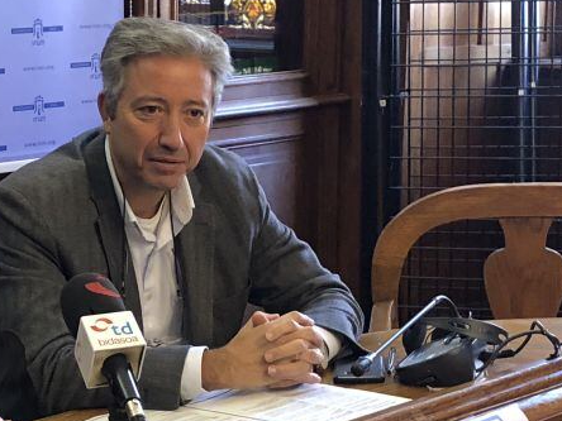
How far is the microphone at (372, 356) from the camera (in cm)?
189.2
